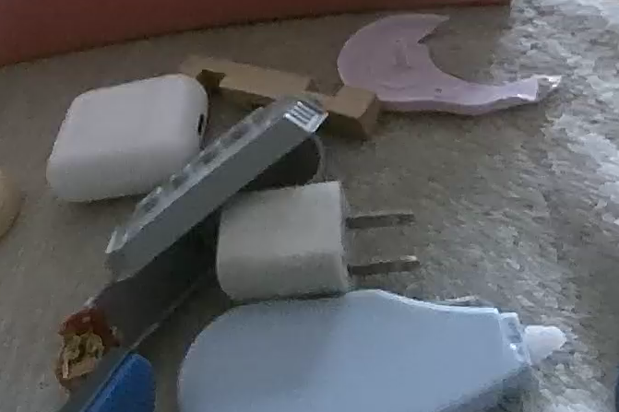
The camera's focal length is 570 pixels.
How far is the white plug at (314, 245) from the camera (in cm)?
13.0
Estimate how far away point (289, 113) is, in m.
0.13
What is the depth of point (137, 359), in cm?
10.3
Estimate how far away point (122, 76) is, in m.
0.21
